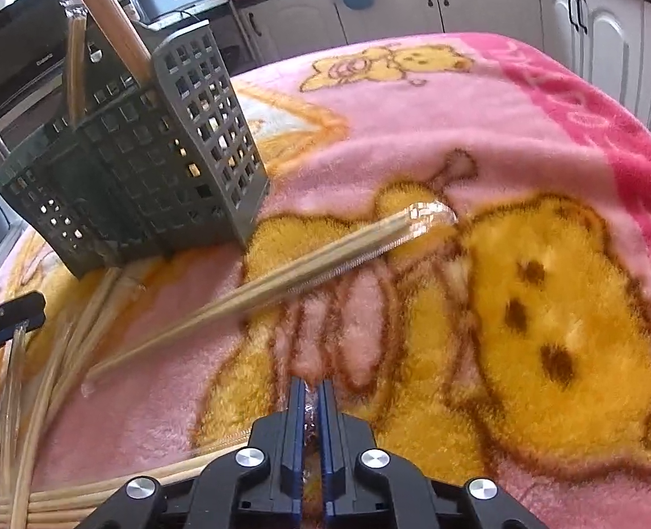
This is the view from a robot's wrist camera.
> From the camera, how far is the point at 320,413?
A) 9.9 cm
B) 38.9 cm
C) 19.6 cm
A
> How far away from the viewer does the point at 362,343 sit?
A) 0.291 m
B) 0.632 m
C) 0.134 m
C
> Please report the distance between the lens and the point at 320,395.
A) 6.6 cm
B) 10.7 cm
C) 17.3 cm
B
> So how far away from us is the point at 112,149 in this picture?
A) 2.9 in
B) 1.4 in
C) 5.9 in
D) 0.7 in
C
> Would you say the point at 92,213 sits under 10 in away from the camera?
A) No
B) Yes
B
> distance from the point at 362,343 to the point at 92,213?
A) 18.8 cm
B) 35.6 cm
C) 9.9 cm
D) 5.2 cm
A
